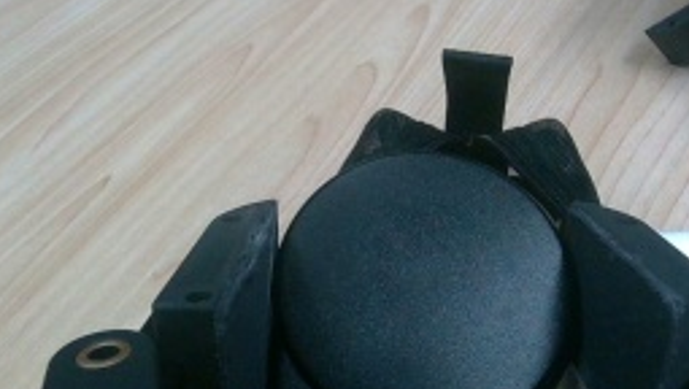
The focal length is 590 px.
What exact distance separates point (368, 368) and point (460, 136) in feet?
0.342

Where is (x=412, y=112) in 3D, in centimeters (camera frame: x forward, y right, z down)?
(26.2, 3.0, -3.6)

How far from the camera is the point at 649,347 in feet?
0.240

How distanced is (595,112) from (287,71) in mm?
143

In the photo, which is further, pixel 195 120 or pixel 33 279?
pixel 195 120

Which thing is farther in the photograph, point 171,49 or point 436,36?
point 171,49

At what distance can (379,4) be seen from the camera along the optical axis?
31.3 cm

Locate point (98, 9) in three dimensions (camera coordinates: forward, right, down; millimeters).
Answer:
(348, -140, -106)

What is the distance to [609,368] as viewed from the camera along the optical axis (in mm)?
82

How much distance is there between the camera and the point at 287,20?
0.315m

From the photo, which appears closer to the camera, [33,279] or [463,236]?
[463,236]

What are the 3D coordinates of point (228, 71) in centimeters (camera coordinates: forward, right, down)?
(29.7, -5.7, -6.0)

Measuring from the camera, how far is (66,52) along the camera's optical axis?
1.074 feet

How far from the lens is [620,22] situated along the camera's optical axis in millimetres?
278

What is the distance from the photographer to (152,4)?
34.3cm

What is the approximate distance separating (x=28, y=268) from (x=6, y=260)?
1.2 cm

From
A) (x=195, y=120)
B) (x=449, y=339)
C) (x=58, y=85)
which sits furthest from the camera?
(x=58, y=85)

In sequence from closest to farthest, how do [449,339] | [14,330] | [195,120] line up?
[449,339] → [14,330] → [195,120]

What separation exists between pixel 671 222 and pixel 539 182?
0.100 meters

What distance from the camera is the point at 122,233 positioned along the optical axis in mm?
244

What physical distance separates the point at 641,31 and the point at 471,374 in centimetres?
24.5

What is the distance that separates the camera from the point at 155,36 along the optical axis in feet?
1.061
